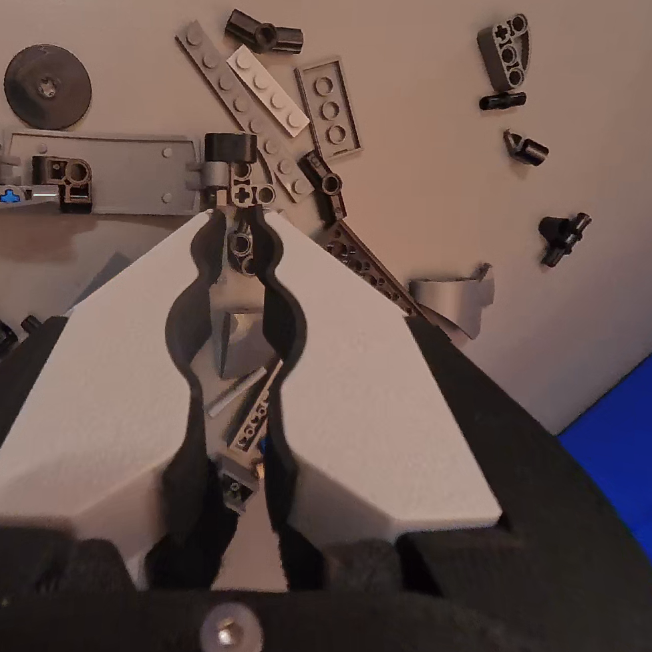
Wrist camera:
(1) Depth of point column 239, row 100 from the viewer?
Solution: 15.8 cm
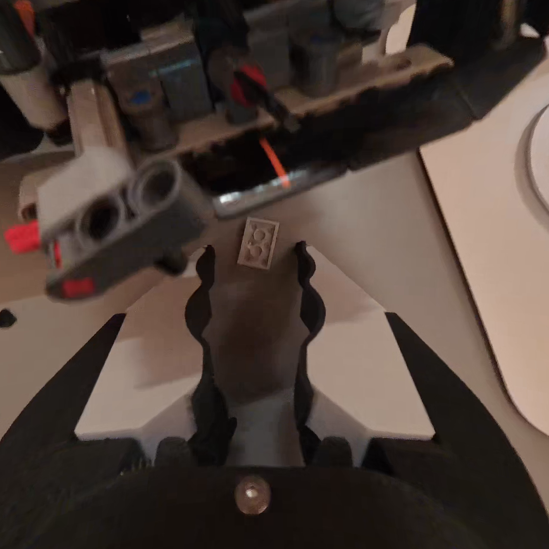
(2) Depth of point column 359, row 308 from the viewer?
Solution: 9.7 cm
